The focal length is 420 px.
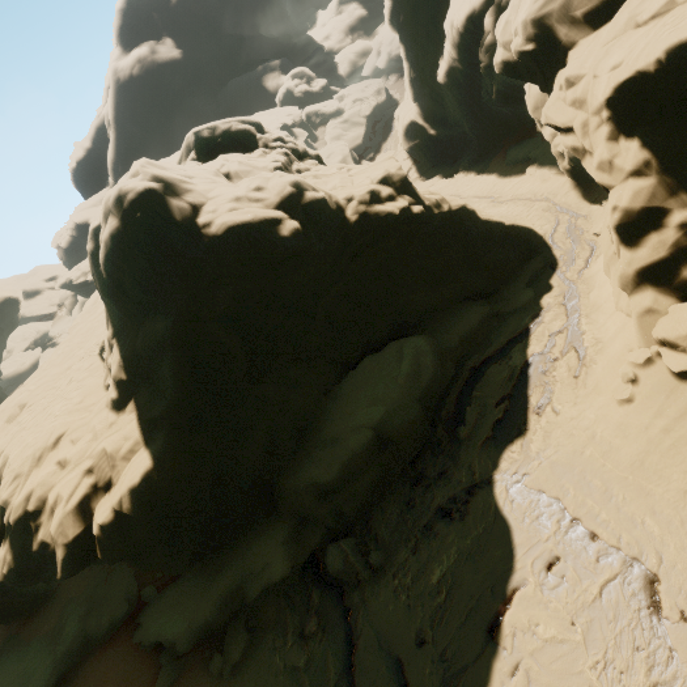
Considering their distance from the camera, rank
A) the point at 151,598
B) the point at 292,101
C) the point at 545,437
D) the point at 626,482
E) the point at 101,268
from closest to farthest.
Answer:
the point at 626,482 → the point at 545,437 → the point at 101,268 → the point at 151,598 → the point at 292,101

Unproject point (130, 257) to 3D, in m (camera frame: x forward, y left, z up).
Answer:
(11.30, 5.74, 2.36)

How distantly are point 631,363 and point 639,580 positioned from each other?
5025mm

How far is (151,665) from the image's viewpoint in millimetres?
12750

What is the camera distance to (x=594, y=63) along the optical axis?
36.5 ft

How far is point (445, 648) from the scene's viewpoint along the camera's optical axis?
30.4 ft

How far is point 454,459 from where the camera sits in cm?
1265

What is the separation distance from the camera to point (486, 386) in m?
14.0

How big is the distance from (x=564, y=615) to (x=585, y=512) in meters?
2.20

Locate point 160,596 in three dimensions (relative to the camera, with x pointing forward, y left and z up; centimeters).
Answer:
(1360, 561, -770)

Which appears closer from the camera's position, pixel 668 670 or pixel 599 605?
pixel 668 670

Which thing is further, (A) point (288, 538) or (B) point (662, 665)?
(A) point (288, 538)

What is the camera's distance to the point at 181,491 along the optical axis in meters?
11.6

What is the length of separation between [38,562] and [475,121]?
118 ft

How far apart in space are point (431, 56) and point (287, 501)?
3540cm

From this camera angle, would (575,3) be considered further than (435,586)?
Yes

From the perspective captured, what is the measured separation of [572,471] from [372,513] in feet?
18.5

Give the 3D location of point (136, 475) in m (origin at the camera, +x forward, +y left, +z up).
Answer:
(11.23, 5.33, -3.37)

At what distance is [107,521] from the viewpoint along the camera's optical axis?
1160 cm

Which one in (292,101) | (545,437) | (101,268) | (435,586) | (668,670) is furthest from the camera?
(292,101)

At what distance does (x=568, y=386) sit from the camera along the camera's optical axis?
1212 centimetres

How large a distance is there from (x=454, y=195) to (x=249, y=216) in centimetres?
2509

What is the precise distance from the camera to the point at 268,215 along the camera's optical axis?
37.5 feet
